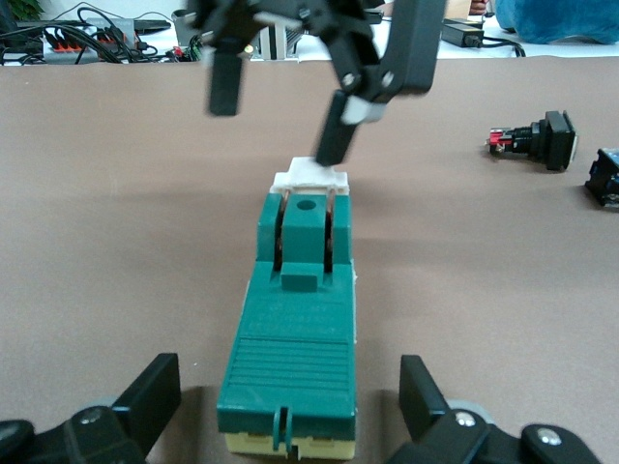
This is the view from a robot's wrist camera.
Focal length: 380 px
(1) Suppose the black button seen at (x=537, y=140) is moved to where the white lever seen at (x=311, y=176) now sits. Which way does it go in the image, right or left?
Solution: left
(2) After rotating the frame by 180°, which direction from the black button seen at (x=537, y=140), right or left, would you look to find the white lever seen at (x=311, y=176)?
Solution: right
